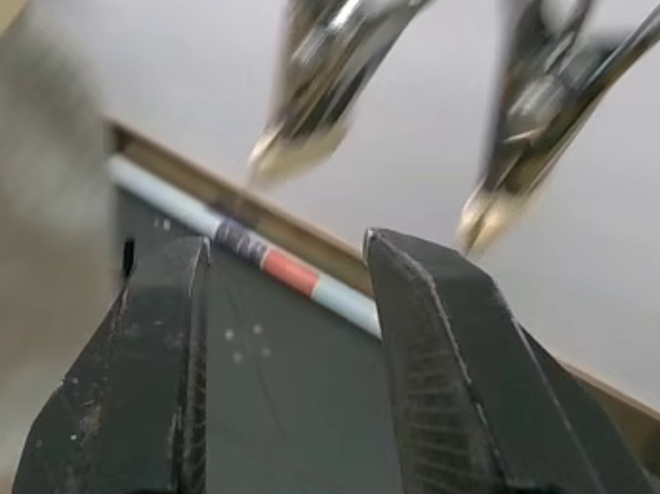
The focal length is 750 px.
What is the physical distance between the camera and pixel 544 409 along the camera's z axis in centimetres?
6.9

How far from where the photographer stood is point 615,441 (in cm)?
6.9

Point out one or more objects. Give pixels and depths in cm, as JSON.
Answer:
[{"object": "free metal clips", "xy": [338, 46], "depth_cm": 19.9}]

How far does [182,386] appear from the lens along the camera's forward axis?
6.8cm

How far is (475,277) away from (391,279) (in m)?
0.011

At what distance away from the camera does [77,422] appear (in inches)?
2.57

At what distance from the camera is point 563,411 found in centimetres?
7.0

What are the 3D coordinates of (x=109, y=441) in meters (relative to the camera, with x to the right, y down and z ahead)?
(-0.019, 0.017, 0.063)

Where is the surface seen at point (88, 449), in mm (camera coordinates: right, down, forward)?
(-21, 17, 63)

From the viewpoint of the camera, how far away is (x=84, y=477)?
0.061 meters

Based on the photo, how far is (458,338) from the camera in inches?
2.93

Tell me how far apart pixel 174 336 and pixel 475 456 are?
0.029 m

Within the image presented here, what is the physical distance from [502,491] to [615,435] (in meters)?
0.012

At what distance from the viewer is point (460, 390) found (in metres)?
0.071

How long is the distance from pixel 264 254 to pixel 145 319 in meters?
1.176
